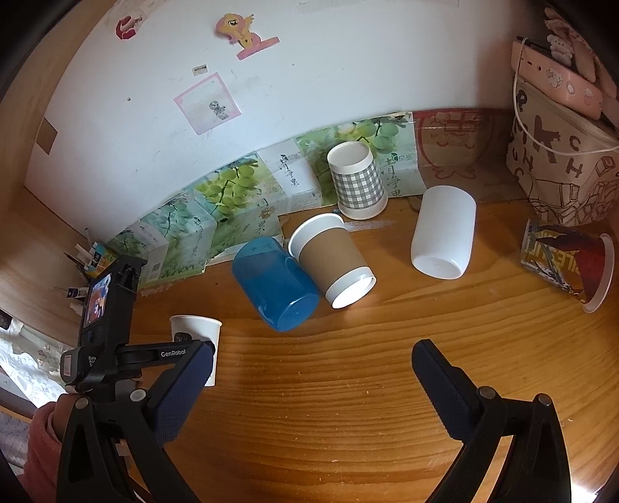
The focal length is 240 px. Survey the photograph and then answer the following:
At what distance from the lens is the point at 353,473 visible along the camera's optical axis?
174 mm

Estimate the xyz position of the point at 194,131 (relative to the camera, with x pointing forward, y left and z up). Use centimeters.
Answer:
(25.5, 16.2, 19.4)

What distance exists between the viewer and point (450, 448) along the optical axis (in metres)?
0.153

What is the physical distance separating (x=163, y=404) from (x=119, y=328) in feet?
0.417

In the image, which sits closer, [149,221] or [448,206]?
[448,206]

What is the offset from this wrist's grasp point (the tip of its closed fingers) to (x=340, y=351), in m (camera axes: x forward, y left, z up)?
(0.112, -0.028, -0.046)

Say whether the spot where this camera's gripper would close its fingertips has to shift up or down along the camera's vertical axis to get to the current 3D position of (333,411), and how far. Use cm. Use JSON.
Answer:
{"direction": "down", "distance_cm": 10.4}

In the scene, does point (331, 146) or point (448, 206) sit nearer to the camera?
point (448, 206)

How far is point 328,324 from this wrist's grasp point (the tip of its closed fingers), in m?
0.134

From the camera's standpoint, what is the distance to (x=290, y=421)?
223 millimetres

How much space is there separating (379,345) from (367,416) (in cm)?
7.5

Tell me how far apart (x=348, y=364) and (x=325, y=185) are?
26.0 cm

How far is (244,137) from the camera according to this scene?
27.5 cm

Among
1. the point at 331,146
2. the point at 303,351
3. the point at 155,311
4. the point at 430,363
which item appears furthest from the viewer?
the point at 155,311

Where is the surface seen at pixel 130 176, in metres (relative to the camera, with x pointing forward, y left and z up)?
(0.302, 0.320, 0.170)

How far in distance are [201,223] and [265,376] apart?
1.050 ft

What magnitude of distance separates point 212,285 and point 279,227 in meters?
0.142

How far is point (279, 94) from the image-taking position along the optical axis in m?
0.223

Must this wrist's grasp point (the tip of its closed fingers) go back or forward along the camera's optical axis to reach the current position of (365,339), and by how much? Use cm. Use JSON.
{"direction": "forward", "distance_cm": 10.9}

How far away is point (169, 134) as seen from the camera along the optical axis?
0.825 ft

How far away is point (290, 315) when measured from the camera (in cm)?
24.1

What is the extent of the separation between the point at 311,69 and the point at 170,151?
0.758 feet

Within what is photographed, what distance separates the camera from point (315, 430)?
0.210 m

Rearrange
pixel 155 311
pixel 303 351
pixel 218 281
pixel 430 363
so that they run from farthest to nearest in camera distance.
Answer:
pixel 155 311 → pixel 218 281 → pixel 303 351 → pixel 430 363

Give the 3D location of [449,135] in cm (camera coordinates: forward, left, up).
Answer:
(25.1, -18.9, 19.1)

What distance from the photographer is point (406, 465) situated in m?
0.161

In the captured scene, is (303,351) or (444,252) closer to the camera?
(444,252)
